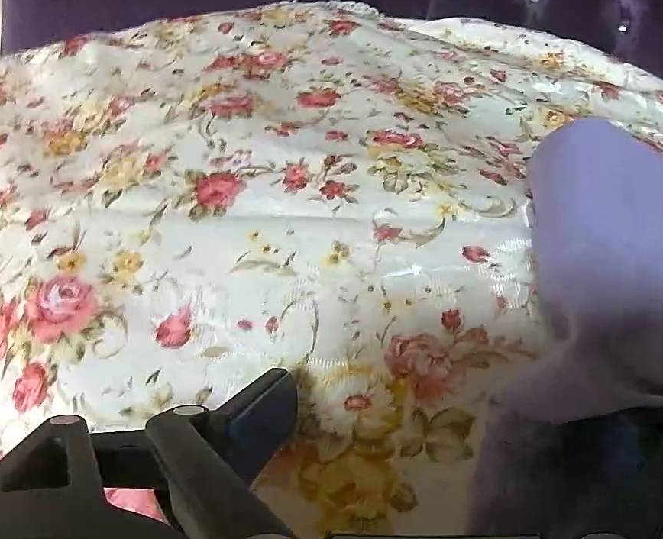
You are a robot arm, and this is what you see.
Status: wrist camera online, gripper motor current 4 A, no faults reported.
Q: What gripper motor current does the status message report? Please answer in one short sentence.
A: The reported gripper motor current is 4 A.
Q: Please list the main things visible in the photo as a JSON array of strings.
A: ["floral-patterned cloth", "lavender fabric item", "black gripper", "dark purple surface in the background"]
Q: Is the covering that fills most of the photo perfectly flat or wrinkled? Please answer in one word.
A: Wrinkled
Q: Looking at this photo, what's the depth of the spot at x=512, y=326 (cm)? No need to be exact.
A: 17 centimetres
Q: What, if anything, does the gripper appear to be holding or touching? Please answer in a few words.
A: Apparently a soft lavender item at the right
